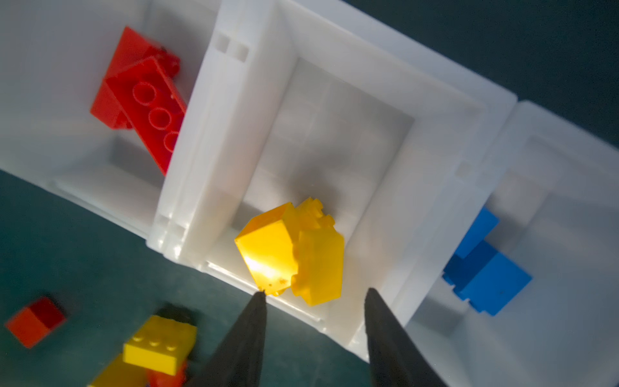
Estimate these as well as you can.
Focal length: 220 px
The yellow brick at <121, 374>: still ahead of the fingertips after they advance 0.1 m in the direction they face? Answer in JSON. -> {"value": false}
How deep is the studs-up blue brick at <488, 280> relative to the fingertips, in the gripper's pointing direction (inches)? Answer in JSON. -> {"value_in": 1.8}
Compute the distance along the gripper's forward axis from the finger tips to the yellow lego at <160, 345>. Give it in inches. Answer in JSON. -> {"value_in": 2.1}
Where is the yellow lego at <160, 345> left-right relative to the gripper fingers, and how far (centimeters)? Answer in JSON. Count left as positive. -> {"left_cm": 13.5}
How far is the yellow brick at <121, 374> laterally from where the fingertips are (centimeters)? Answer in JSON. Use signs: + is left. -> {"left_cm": 19.2}
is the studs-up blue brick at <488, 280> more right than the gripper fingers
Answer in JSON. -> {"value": true}
